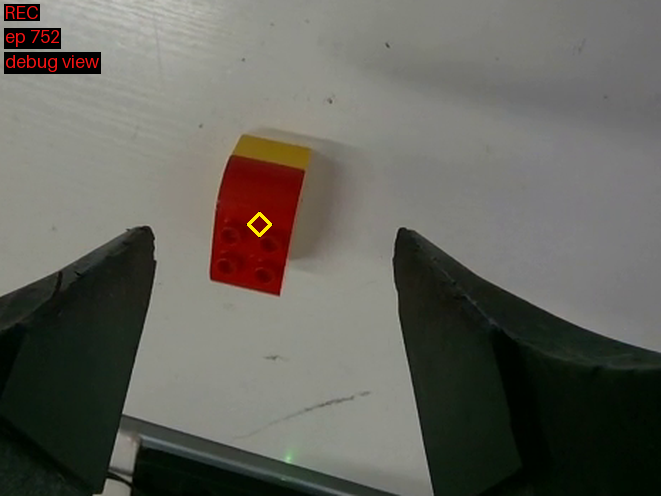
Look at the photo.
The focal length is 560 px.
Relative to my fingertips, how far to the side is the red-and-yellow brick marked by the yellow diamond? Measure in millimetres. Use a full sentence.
For the fingers to line up with the red-and-yellow brick marked by the yellow diamond, the hand should shift 8 millimeters left.
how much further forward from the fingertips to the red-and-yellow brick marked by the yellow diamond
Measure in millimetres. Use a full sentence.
Projected onto the approach axis, the distance from the fingertips to the red-and-yellow brick marked by the yellow diamond comes to 46 millimeters.
